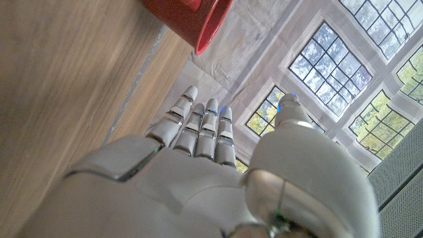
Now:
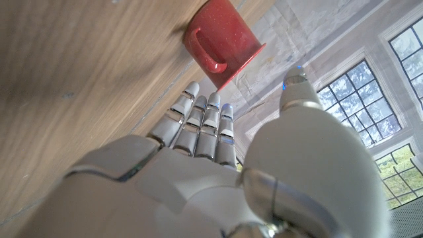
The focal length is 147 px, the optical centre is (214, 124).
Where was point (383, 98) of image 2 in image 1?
[349, 52]
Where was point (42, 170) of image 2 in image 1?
out of view
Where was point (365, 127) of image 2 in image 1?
[343, 84]
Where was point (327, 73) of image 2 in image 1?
[296, 42]
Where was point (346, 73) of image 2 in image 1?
[313, 37]
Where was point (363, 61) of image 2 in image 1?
[324, 23]
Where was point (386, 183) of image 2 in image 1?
[374, 134]
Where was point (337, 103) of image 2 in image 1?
[312, 68]
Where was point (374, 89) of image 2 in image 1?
[340, 46]
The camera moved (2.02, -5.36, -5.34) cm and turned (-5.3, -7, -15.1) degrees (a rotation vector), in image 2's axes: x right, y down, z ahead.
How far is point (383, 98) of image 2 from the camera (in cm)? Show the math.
In image 1: (349, 52)
Lens distortion: small, but non-square pixels can throw off triangulation
Depth ≈ 46.9 cm
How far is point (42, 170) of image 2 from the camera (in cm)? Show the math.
In image 1: out of view, so can't triangulate
Depth ≈ 19.3 cm
